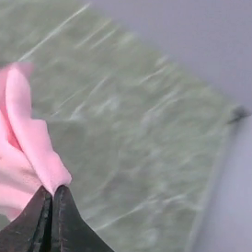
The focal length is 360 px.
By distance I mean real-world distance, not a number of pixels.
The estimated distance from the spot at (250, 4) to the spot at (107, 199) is thirteen inches.
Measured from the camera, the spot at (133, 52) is twenty-five inches away.
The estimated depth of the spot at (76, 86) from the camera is twenty-three inches.
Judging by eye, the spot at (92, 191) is twenty-one inches from the camera.
